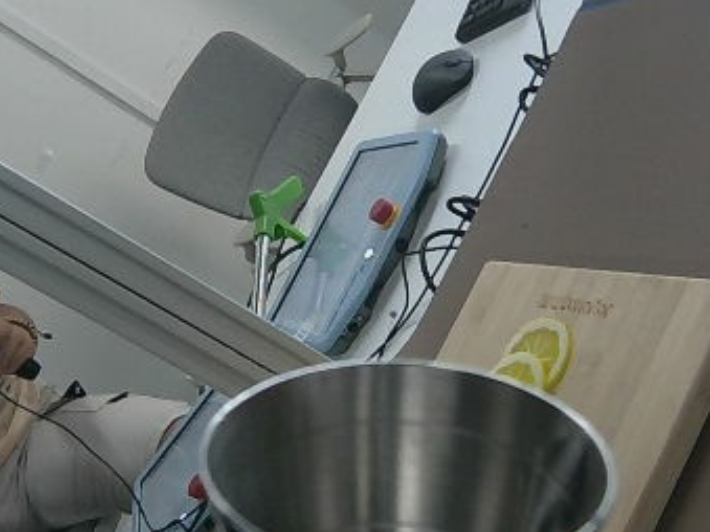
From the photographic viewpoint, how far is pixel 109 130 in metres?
2.648

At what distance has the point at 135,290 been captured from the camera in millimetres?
660

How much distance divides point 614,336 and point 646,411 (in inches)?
2.40

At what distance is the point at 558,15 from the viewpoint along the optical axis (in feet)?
3.653

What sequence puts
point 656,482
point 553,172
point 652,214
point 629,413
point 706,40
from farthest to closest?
point 553,172
point 706,40
point 652,214
point 629,413
point 656,482

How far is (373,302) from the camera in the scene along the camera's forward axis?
3.639 feet

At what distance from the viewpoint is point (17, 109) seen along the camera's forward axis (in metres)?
2.545

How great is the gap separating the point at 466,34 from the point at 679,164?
718mm

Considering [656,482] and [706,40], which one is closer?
[656,482]

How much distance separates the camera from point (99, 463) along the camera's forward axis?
60.11 inches

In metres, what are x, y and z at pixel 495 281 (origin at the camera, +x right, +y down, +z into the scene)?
(0.099, 0.011, 0.696)

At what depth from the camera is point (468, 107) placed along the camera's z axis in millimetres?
1192

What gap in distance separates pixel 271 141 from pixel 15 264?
1.738 meters

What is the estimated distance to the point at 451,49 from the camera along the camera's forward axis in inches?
52.53

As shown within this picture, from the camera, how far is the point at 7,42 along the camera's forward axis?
252.7 cm

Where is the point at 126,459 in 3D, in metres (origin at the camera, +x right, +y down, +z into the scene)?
(-0.348, 0.296, 1.477)

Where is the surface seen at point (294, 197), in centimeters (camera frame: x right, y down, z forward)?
(-8.7, -9.7, 138.7)

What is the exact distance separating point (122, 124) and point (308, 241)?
4.978 ft

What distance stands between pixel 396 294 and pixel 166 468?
1.446 ft

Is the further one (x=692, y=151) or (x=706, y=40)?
(x=706, y=40)

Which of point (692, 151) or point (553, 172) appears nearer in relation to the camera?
point (692, 151)

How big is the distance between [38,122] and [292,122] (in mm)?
727

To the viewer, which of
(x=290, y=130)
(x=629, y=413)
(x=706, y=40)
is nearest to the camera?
(x=629, y=413)
